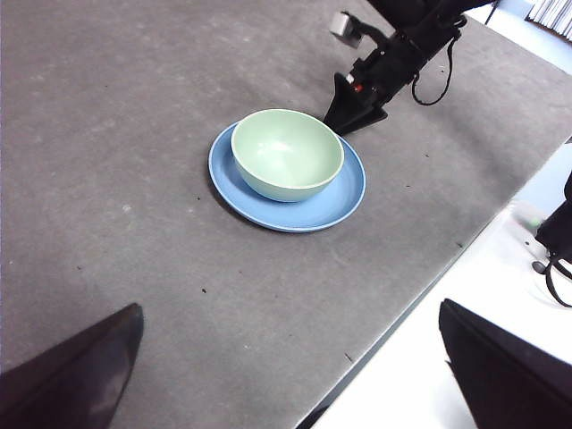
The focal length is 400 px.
Determine whether a 23in forward translation of the gripper moves the fingertips beyond the point level with the blue plate seen at (x=328, y=207). Return JSON.

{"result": true}

Which sideways move, left or right, gets the gripper away from the blue plate seen at (x=328, y=207)? Return JSON.

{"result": "left"}

How should the blue plate seen at (x=328, y=207) be displaced, using the camera's left/right, up/down and forward/back directions, so that it sits where the green bowl seen at (x=289, y=155) is? In inches, please. Use signs: + is right and up and forward. Return JSON.

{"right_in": -1.9, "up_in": 2.8, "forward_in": 1.9}

